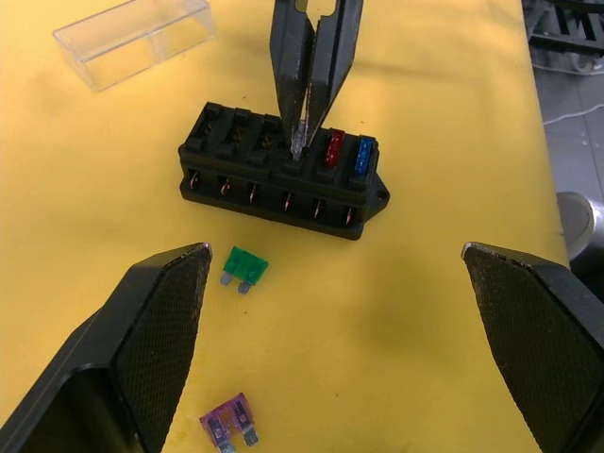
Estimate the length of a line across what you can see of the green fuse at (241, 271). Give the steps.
True size ≈ 1.7 cm
Edge pixels: (226, 264), (259, 280)
Apparent size = √((259 - 226)² + (280 - 264)²) = 37 px
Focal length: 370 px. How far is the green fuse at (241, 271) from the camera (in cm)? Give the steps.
Depth = focal length · true size / apparent size = 370 · 1.7 / 37 = 17.0 cm
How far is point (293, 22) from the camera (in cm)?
14.4
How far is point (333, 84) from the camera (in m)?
0.151
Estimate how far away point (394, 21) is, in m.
0.282
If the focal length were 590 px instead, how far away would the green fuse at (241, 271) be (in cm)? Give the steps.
Depth = focal length · true size / apparent size = 590 · 1.7 / 37 = 27.1 cm
